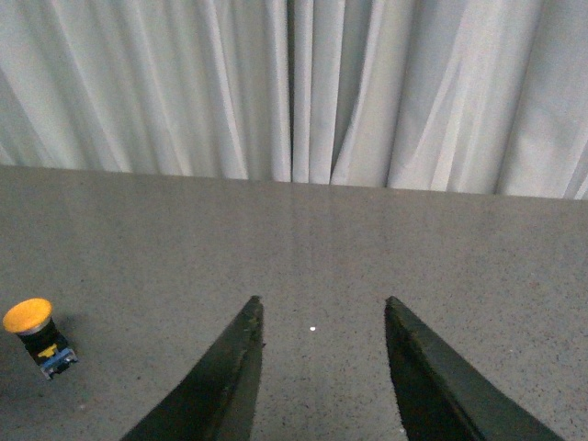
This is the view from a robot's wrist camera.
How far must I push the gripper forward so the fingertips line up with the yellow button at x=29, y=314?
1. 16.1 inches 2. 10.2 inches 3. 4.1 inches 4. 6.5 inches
4.
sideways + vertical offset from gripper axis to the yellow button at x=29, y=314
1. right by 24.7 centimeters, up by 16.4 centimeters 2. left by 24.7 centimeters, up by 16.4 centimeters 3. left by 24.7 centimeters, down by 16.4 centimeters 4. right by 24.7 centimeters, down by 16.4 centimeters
3.
